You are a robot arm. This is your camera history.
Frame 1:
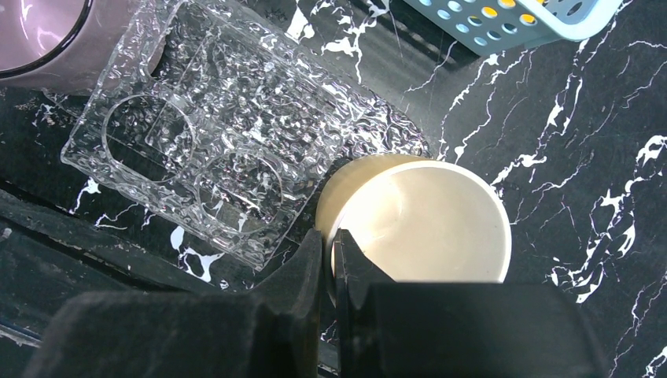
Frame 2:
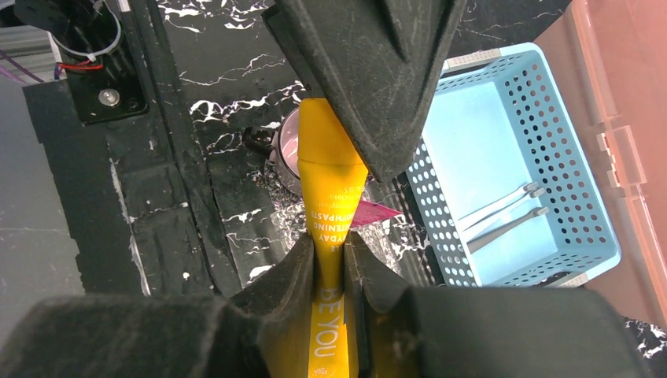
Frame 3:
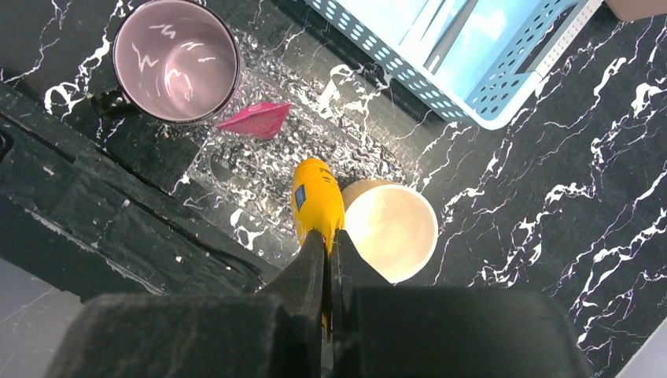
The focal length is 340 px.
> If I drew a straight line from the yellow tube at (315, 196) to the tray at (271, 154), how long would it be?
193 mm.
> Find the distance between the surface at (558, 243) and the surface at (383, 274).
268 mm.
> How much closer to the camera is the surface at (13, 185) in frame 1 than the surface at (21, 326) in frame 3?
129 mm.
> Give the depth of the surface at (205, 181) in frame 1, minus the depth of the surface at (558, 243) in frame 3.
-259 mm.
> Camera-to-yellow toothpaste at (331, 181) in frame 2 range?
121 mm.
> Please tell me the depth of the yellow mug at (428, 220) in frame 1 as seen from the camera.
187 mm.
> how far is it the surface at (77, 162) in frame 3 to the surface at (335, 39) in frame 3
280 mm.
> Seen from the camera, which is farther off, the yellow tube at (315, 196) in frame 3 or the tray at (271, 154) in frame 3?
The tray.
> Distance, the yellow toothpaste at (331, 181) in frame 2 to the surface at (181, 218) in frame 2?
309 mm.
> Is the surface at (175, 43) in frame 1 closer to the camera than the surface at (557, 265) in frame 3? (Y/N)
Y.
